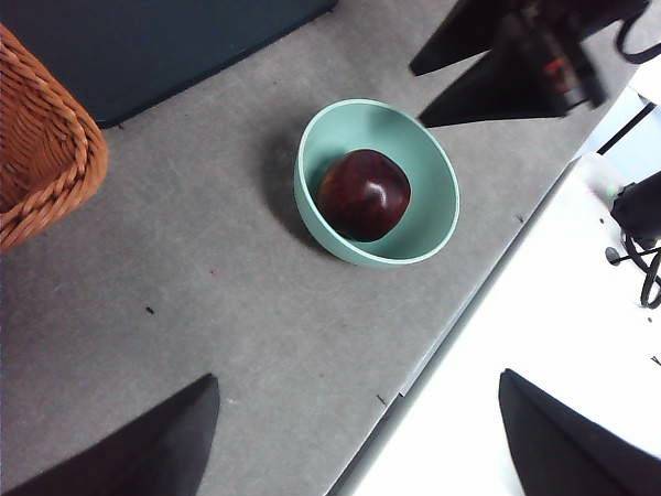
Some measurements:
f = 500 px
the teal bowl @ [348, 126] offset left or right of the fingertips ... Left by 10 millimetres.
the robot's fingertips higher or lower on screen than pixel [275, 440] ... Higher.
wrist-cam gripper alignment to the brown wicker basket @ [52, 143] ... Left by 157 millimetres, up by 40 millimetres.
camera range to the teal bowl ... 361 millimetres.
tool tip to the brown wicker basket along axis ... 154 millimetres.
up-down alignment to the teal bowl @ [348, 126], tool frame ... Up by 39 millimetres.
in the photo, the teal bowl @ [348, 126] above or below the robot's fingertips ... Above.
